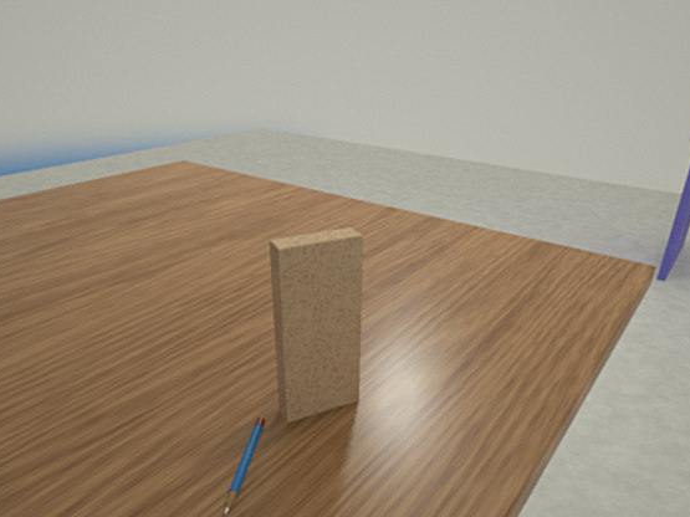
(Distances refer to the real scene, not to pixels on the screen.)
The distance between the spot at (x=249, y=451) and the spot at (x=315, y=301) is 12.4 centimetres.
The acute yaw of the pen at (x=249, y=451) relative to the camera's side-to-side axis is 84 deg.
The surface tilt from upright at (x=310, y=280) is 0 deg.
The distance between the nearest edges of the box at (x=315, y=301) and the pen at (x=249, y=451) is 1.7 centimetres.
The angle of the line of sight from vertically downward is 67 deg.
